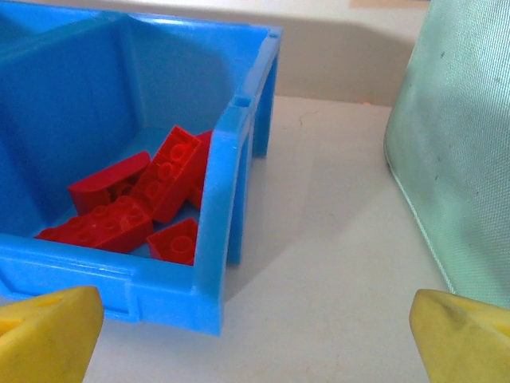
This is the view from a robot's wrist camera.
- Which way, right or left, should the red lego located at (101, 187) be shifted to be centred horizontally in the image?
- Right
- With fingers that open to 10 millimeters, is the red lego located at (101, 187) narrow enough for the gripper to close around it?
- No
